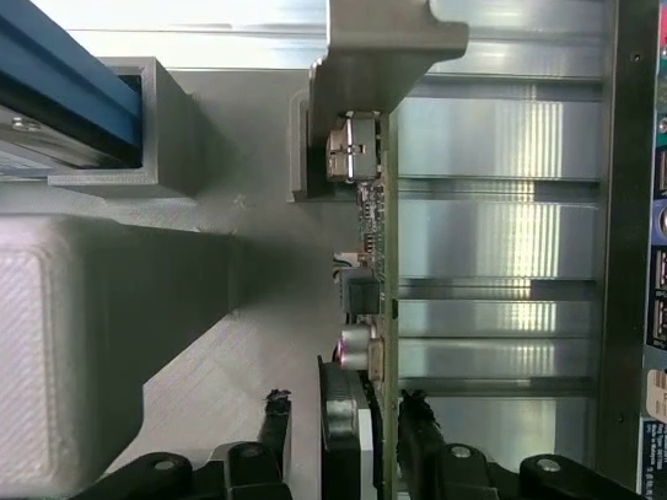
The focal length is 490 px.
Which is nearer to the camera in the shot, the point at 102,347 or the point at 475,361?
the point at 102,347

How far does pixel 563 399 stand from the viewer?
195 millimetres

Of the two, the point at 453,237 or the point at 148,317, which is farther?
the point at 453,237

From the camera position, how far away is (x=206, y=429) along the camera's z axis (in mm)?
186

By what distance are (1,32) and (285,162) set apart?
0.110m

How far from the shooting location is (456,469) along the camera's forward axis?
97 millimetres

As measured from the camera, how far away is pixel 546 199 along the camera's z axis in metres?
0.194

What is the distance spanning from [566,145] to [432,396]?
0.113m

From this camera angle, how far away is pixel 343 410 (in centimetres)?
11.6

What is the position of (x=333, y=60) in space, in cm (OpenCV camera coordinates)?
(0.0, -2.7, 7.0)

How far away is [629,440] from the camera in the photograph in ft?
0.591

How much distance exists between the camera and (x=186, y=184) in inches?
6.69

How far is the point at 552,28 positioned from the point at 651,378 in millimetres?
138

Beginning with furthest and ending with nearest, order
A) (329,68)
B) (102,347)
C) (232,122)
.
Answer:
(232,122) → (329,68) → (102,347)

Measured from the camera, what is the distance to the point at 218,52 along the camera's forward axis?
0.618 ft

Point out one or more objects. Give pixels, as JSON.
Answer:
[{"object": "gpu", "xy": [365, 323]}]

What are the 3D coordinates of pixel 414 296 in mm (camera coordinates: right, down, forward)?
(32, 19, 194)

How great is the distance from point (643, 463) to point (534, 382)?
0.047m
